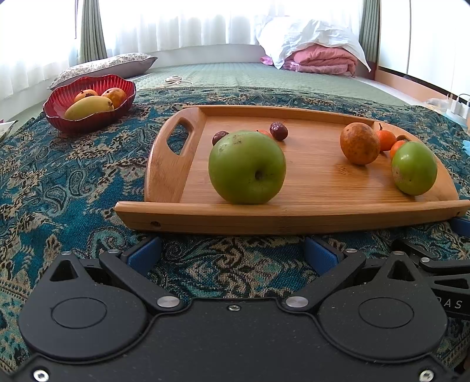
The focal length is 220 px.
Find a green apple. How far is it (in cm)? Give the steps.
Pixel: (247, 167)
Edge pixels: (208, 167), (286, 167)
Apparent size = 286 - 208 = 78 px
Real size: about 5.5 cm
Depth = focal length * real size / apparent size = 220 * 5.5 / 78 = 15.5 cm
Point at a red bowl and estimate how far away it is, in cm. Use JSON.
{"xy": [88, 117], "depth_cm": 31.5}
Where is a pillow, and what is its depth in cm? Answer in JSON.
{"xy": [106, 65], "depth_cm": 95.7}
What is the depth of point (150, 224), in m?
0.148
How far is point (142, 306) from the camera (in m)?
0.055
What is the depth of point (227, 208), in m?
0.145
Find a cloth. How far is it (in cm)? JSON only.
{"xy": [59, 182], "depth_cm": 21.2}
